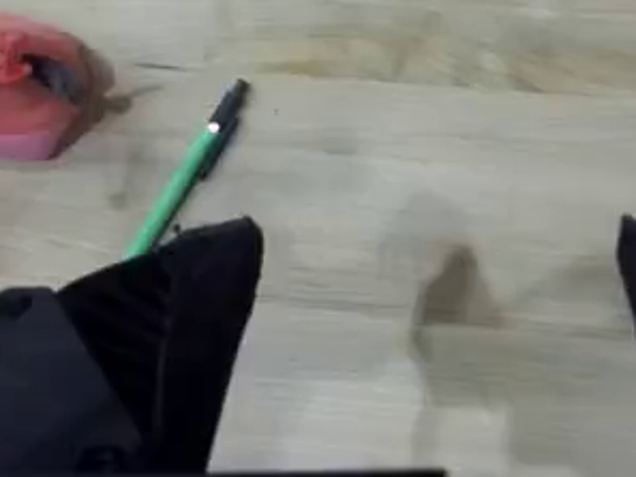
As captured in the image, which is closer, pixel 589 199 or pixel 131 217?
pixel 589 199

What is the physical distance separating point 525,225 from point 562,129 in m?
0.060

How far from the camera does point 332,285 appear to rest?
0.455 meters

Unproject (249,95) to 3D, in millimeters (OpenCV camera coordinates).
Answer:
(-40, -87, 477)

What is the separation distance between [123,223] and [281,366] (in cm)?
12.9

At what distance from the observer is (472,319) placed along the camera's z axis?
434 mm

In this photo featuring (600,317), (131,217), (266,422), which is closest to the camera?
(600,317)

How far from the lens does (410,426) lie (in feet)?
1.433

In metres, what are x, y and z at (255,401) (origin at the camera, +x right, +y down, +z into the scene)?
(-0.033, 0.091, 0.459)

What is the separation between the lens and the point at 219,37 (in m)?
0.486

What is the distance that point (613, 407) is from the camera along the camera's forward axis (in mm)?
411

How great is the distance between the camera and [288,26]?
47.6 centimetres

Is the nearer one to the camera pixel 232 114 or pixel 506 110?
pixel 506 110

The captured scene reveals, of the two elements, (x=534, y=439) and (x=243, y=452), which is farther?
(x=243, y=452)

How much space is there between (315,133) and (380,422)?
17.0cm

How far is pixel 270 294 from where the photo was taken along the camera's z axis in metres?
0.463

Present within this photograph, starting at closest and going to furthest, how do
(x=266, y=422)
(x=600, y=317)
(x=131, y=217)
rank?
1. (x=600, y=317)
2. (x=266, y=422)
3. (x=131, y=217)

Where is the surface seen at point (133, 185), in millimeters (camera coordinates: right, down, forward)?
(-108, -33, 490)

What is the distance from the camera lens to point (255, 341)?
46.2 cm

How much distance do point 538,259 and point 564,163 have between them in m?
0.057

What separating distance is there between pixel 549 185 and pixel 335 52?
5.91 inches

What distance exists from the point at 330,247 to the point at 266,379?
8.3 cm

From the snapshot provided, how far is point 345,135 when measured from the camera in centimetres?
46.1
